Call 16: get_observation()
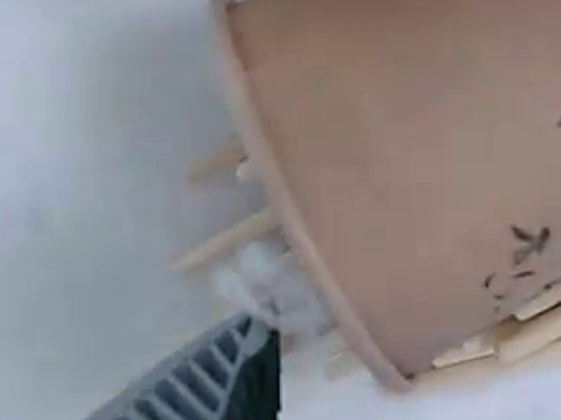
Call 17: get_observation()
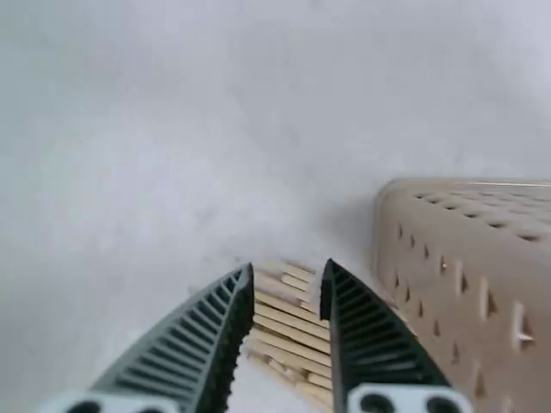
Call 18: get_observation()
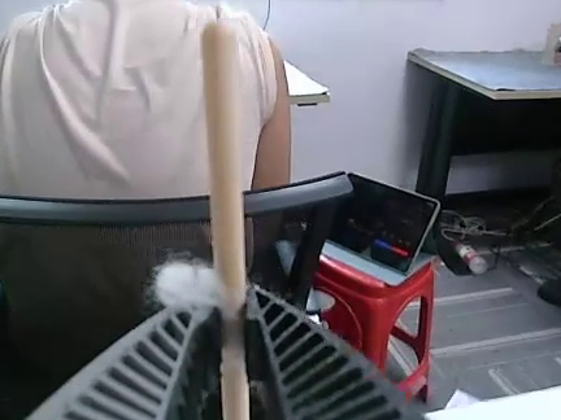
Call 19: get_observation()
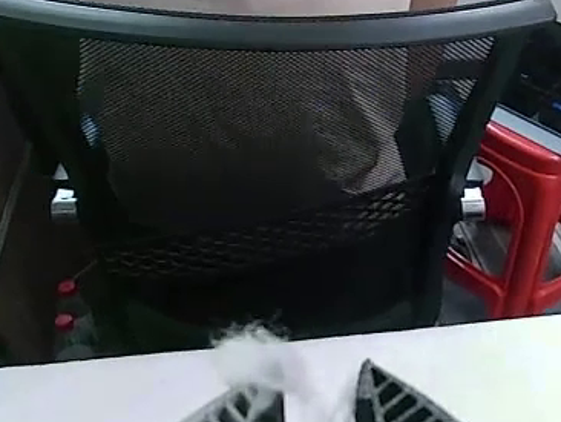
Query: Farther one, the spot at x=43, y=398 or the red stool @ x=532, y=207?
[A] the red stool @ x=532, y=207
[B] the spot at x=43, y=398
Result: A
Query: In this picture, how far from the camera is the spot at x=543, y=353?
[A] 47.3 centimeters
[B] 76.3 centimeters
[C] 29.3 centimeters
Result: A
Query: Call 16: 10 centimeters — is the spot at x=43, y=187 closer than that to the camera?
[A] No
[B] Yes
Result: A
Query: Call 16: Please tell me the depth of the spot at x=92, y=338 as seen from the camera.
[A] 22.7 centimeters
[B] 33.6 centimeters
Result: A
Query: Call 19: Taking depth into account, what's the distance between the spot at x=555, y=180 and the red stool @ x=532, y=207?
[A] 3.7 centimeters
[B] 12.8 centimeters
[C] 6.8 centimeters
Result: C
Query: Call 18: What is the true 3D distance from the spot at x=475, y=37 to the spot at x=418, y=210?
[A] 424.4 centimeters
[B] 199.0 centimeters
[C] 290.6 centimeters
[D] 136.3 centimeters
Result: D
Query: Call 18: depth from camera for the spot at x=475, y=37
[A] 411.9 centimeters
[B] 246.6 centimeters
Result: B
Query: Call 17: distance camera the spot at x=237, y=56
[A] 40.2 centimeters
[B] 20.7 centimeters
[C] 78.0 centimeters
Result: B
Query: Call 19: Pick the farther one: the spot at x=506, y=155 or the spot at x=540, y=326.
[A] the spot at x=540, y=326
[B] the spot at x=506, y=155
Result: B
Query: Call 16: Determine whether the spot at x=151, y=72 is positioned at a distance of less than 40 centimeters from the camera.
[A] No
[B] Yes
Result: B
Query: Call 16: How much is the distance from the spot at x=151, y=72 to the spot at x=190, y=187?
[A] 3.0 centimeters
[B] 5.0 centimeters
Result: A
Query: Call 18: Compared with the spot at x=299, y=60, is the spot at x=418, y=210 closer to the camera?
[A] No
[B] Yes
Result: B
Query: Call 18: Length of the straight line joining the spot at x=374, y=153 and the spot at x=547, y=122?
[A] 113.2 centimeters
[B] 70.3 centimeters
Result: B
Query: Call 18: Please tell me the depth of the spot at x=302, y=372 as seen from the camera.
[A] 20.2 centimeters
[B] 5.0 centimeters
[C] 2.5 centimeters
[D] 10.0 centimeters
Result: D
